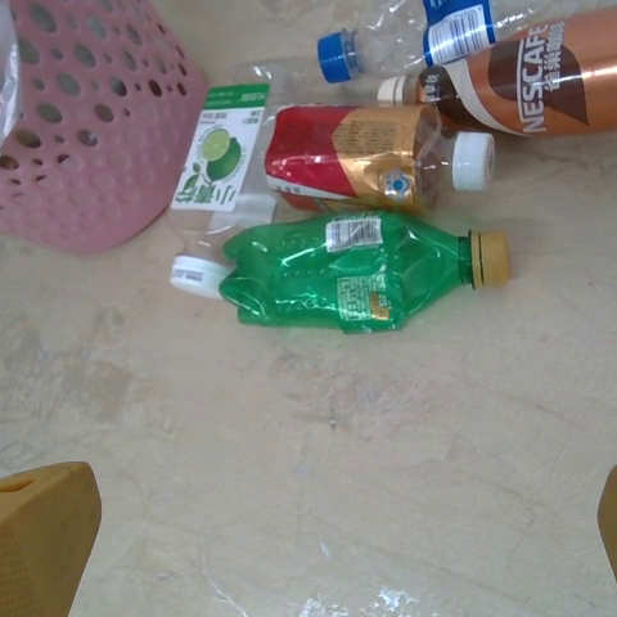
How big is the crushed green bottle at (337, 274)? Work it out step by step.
Actual size ~ 15.6 cm
Opposite edges: (223, 281), (509, 265)
Size in pixels = sqrt((509 - 223)**2 + (281 - 265)**2) = 286 px
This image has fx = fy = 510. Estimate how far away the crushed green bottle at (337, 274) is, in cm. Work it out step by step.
Distance from the camera = focal length * actual size / size in pixels = 510 * 15.6 / 286 = 27.8 cm
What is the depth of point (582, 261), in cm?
26.6
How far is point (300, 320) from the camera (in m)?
0.289
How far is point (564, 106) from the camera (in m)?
0.246
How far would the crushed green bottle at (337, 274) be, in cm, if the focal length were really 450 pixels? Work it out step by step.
Distance from the camera = focal length * actual size / size in pixels = 450 * 15.6 / 286 = 24.5 cm
